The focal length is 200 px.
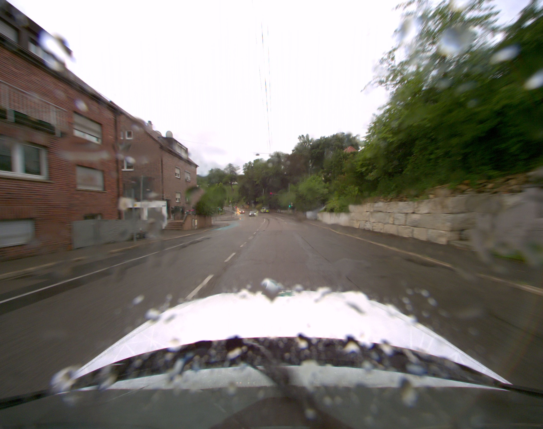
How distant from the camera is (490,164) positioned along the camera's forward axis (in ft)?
29.0

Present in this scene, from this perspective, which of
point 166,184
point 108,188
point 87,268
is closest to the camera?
point 87,268

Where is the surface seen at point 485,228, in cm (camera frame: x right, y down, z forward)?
(704, 49, 681)

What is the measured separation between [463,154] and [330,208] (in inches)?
617

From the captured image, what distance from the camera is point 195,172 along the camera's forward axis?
30191 mm

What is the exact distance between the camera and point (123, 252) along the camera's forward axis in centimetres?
929

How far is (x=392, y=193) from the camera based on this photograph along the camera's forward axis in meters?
14.2

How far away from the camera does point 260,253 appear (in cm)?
789

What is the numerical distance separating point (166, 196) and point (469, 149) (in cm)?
2345

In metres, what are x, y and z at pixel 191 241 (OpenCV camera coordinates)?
(-4.86, 1.65, 11.85)

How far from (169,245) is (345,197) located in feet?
66.9

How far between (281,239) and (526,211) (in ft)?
30.5

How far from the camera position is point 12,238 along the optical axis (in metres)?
6.91

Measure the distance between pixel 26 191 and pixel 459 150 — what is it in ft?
58.0

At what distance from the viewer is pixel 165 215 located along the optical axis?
20228mm

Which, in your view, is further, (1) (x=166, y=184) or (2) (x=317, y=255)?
(1) (x=166, y=184)

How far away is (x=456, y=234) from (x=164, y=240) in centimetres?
1536

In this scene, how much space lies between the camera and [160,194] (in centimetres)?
1964

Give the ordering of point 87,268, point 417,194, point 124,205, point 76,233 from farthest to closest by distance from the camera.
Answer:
point 124,205, point 417,194, point 76,233, point 87,268

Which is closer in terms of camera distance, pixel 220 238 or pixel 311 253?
pixel 311 253

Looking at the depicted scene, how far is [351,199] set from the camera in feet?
74.4

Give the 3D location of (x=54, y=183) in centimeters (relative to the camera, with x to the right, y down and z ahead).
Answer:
(-884, -117, 816)
